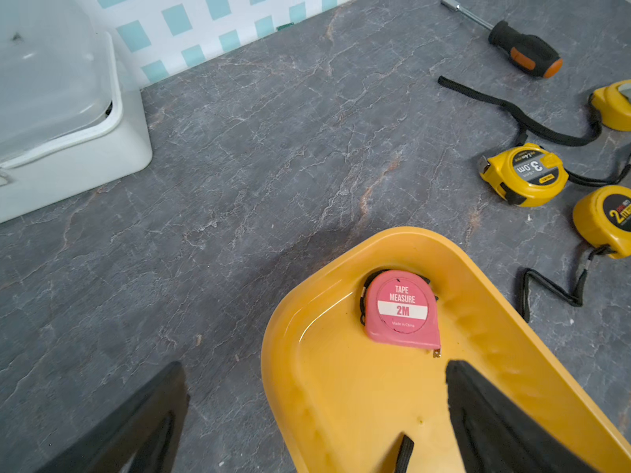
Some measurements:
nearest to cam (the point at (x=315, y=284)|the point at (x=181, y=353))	the point at (x=315, y=284)
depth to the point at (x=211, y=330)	0.244 m
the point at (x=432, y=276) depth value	0.231 m
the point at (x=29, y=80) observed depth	0.199 m
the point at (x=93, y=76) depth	0.237 m
